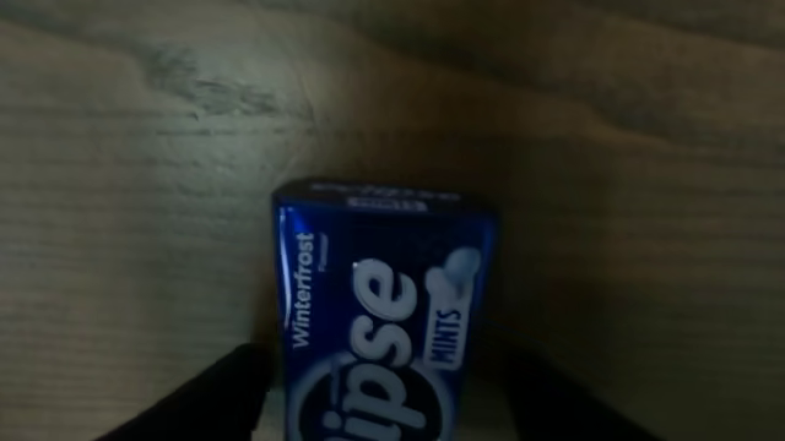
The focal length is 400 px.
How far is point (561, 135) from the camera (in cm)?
8.4
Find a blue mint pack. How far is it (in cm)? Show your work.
Location: (385, 246)
Edge pixels: (280, 310), (475, 310)
Apparent span = 475 - 280 = 195 px
Real span ≈ 3.3 cm
Distance = focal length × real span / apparent span = 400 × 3.3 / 195 = 6.8 cm
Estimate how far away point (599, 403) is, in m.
0.07
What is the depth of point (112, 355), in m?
0.10
